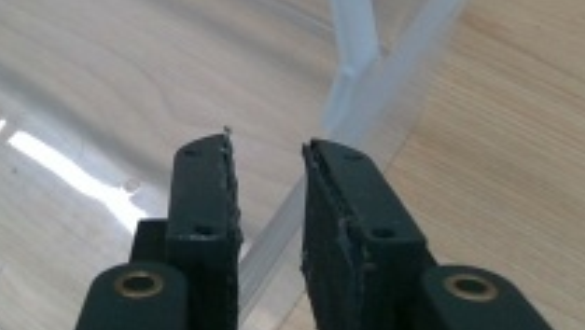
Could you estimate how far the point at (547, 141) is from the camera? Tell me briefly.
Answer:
From the viewpoint of this photo, the point at (547, 141) is 237 mm away.
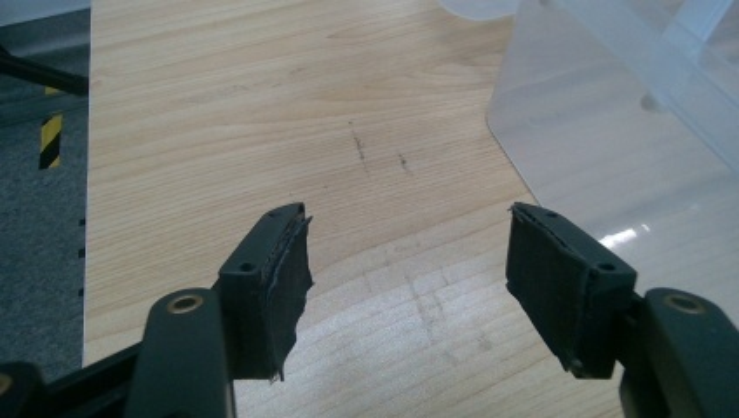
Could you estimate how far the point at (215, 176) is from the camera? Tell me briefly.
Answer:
From the viewpoint of this photo, the point at (215, 176) is 210 mm away.
